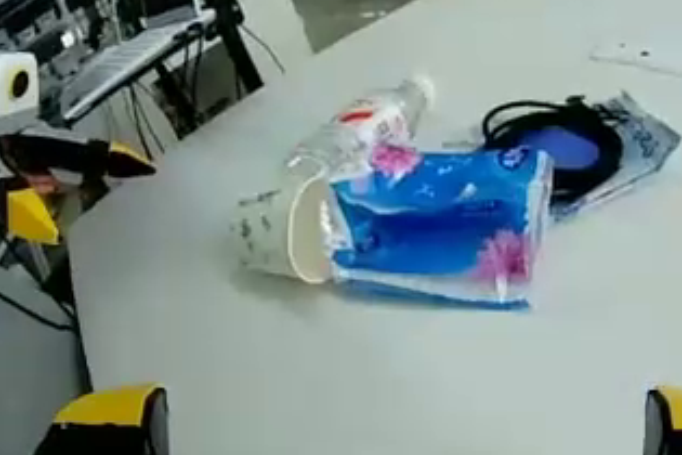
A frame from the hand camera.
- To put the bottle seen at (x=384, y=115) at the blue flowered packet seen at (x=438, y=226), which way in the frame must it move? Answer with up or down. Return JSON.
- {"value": "down"}
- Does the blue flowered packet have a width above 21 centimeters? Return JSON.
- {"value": false}
